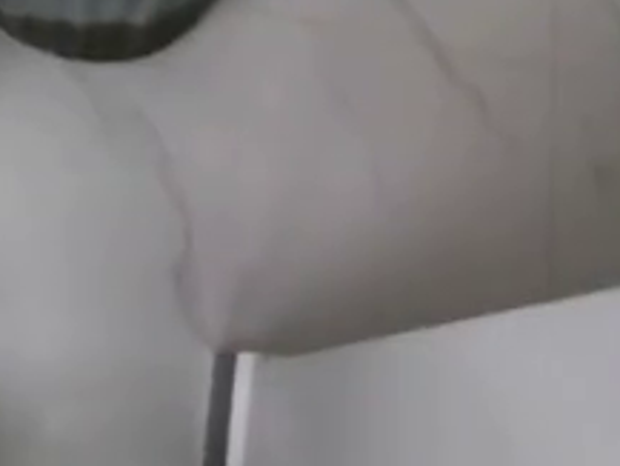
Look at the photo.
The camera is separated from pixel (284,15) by 108.3 cm.
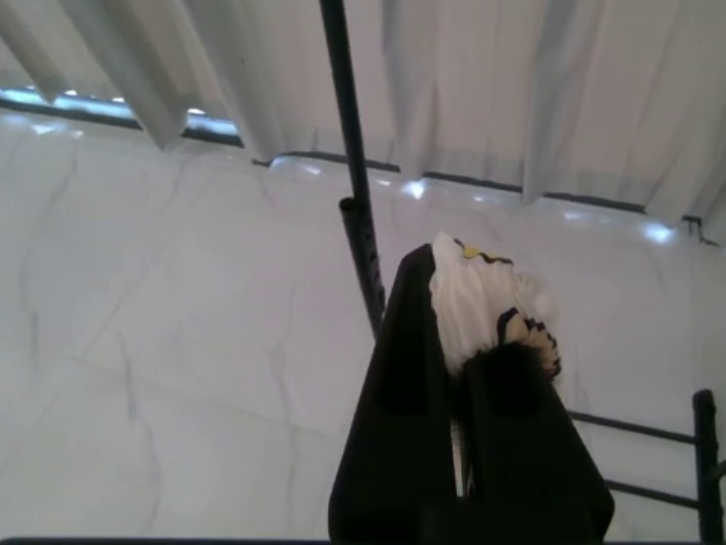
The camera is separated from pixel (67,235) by 172.3 cm.
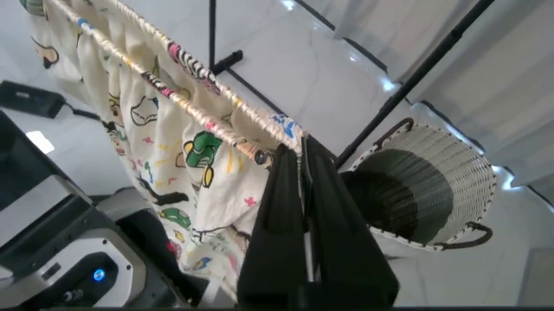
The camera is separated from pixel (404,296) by 106.2 cm.
